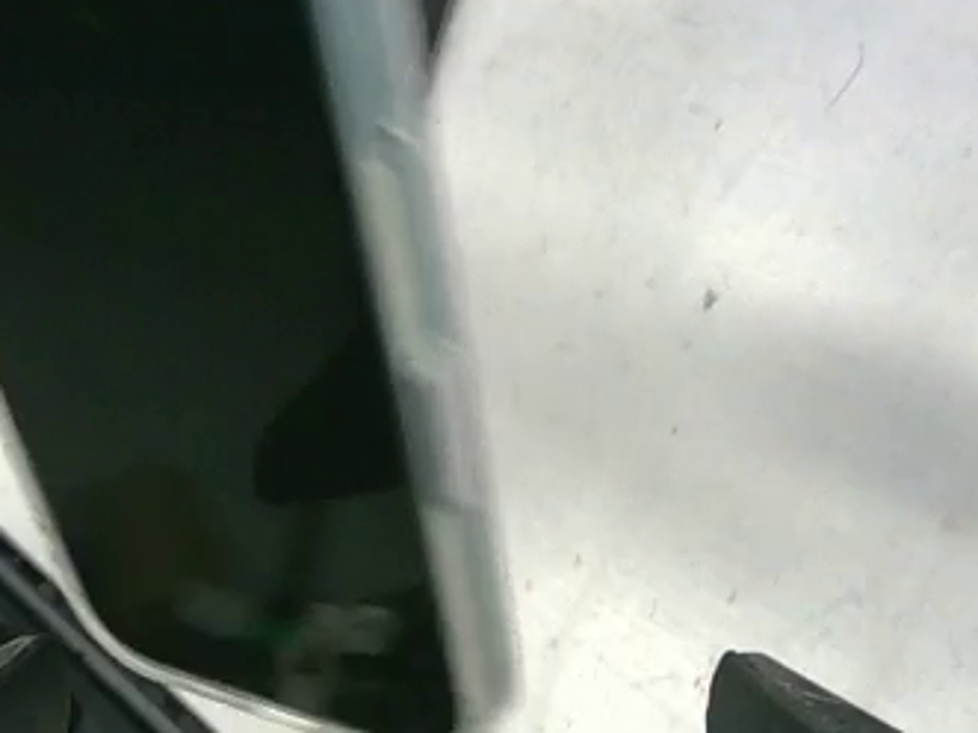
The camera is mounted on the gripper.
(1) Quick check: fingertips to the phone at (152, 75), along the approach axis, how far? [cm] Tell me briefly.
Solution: Estimated 2.5 cm.
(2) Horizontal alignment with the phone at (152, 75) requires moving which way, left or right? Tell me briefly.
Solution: Left.
